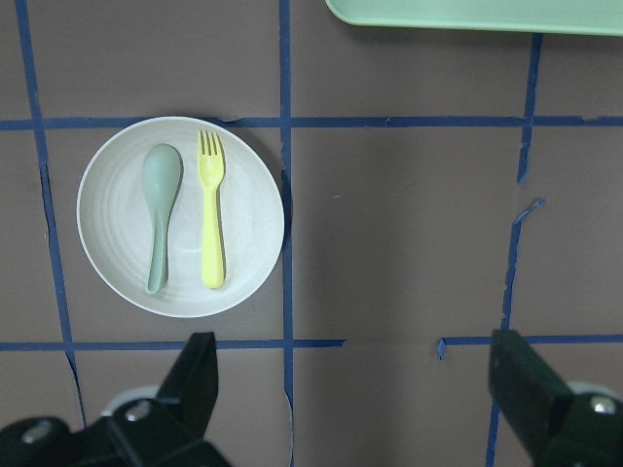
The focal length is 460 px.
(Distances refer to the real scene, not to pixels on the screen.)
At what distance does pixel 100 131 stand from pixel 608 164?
509 millimetres

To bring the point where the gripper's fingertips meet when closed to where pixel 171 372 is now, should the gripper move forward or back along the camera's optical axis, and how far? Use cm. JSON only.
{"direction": "back", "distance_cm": 4.0}

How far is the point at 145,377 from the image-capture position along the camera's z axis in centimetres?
50.8

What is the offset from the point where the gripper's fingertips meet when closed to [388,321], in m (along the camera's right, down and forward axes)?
(0.064, 0.059, 0.338)

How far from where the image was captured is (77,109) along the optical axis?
0.436 metres

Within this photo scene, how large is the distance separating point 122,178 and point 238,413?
28.9 cm

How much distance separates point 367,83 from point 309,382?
0.328m

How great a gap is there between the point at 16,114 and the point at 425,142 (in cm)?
39.7

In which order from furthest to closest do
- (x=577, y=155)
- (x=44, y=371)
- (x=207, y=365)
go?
(x=44, y=371) → (x=577, y=155) → (x=207, y=365)

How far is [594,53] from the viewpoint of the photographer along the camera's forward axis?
43.4 centimetres

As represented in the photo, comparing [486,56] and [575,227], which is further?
[575,227]

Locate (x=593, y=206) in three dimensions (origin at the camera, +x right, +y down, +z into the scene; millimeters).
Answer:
(285, -26, 472)

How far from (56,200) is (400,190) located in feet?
1.139

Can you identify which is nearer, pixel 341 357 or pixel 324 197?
pixel 324 197

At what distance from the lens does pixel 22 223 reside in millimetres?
462

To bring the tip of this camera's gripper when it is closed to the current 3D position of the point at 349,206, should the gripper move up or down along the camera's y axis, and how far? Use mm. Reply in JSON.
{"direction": "up", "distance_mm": 64}

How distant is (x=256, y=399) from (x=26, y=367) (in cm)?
25.5

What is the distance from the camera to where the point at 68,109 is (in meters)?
0.436

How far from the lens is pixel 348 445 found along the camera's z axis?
53.5 centimetres

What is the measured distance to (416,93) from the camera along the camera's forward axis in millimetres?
439

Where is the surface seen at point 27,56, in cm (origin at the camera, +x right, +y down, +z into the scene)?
(-27.2, -16.3, 42.2)

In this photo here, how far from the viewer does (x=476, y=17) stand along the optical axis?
42.4cm

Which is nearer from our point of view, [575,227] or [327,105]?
[327,105]

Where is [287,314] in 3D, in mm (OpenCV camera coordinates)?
(-34, 90, 494)

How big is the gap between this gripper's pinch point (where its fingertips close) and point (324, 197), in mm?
313

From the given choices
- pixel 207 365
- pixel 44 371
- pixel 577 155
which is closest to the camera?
pixel 207 365

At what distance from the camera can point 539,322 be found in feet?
1.650
